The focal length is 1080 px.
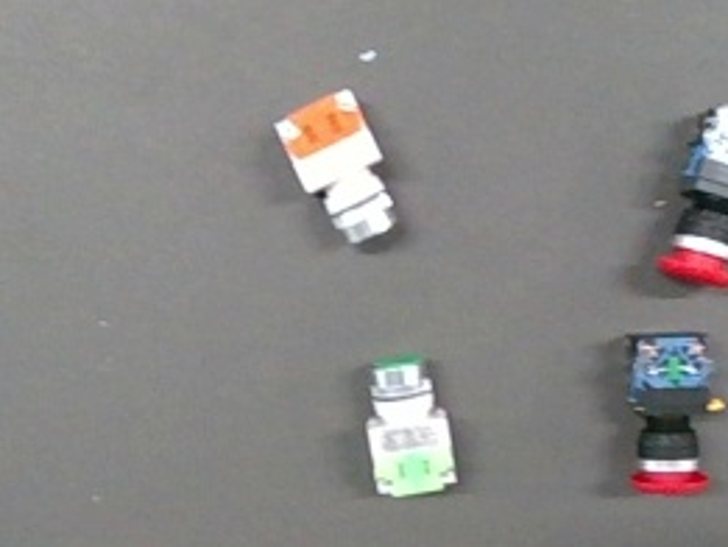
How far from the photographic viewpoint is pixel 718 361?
526mm

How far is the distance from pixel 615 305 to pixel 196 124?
217mm

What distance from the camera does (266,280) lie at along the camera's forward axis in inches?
20.70

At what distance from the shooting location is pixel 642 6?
51.7 cm

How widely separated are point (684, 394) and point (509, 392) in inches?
3.32

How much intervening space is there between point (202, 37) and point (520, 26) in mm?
147

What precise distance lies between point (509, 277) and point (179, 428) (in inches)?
6.95

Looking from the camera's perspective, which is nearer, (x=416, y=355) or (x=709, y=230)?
(x=709, y=230)

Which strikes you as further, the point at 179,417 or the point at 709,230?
the point at 179,417

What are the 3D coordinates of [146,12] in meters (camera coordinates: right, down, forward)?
(-0.099, -0.117, 0.519)

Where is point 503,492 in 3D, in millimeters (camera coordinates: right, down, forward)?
(70, 110, 531)

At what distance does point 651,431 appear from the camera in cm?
50.7

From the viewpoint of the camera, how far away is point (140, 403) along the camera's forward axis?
52.9 cm

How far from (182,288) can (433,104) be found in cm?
14.7

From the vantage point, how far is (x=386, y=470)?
0.50m

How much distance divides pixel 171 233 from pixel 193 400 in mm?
81

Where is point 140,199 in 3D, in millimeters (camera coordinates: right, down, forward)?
(-105, -33, 523)

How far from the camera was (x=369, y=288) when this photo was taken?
526 millimetres

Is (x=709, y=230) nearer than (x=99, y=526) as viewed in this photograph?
Yes

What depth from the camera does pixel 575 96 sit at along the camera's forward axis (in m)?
0.52

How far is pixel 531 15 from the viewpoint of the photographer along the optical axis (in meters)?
0.52
